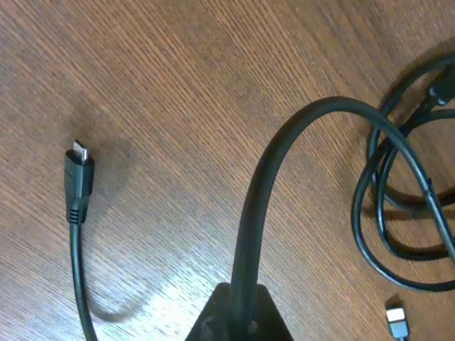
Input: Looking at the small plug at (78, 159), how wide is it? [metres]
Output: 0.014m
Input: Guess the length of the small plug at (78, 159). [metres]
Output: 0.042m
